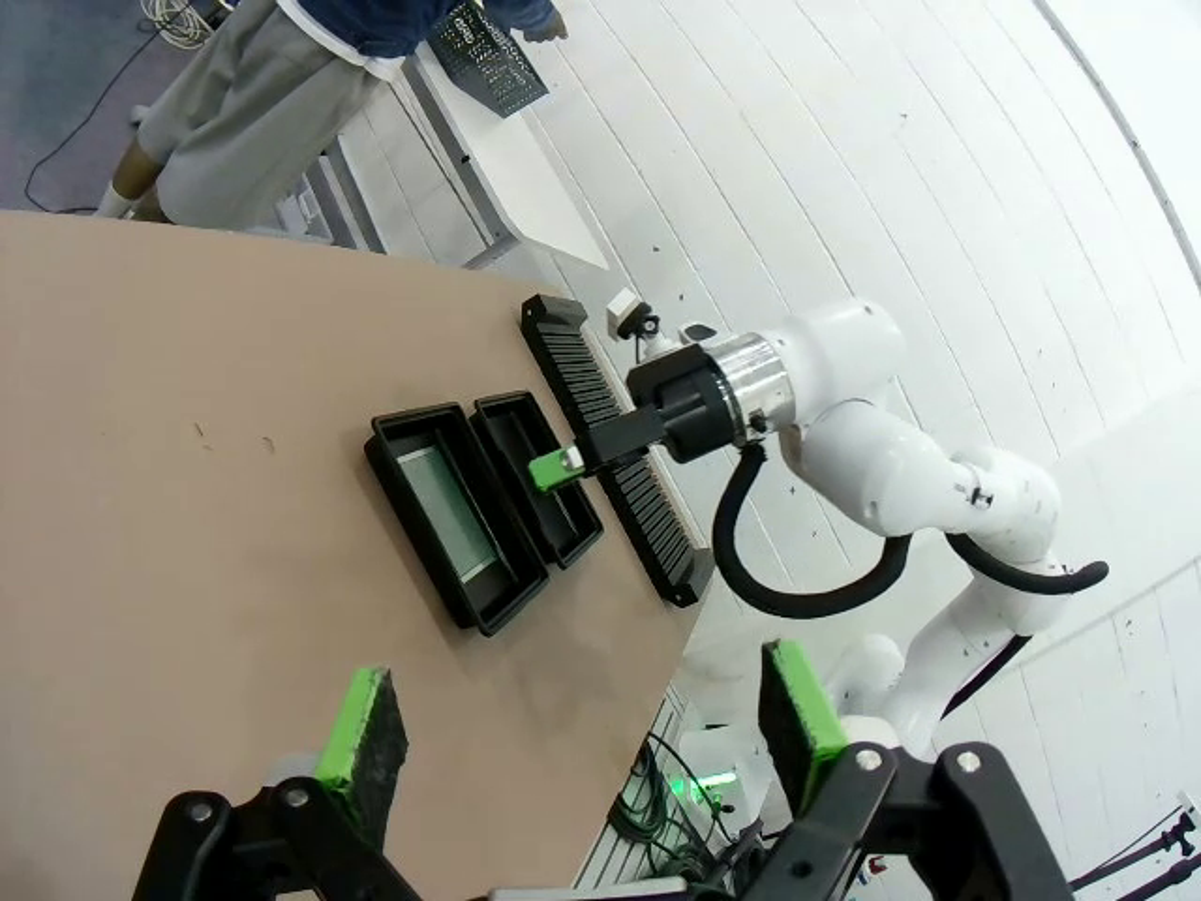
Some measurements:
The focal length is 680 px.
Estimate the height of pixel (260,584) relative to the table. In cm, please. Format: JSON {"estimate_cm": 0.0}
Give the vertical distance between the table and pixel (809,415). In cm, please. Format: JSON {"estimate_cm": 30.2}
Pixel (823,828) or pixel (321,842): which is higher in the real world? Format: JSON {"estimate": "pixel (823,828)"}
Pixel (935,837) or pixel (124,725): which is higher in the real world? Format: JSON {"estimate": "pixel (935,837)"}
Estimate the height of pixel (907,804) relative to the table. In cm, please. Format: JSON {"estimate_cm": 31.3}
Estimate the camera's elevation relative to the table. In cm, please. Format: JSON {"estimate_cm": 32.7}
